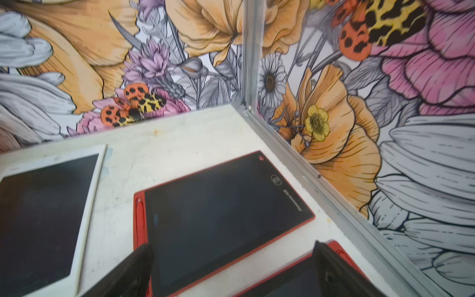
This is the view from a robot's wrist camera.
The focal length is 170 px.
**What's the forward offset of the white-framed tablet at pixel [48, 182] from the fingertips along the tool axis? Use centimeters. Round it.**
16 cm

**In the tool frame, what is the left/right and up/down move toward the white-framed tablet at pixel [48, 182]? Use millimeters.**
left 300 mm, down 67 mm

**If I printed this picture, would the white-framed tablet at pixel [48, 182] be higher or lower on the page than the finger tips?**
higher

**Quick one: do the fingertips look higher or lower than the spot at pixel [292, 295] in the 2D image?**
higher

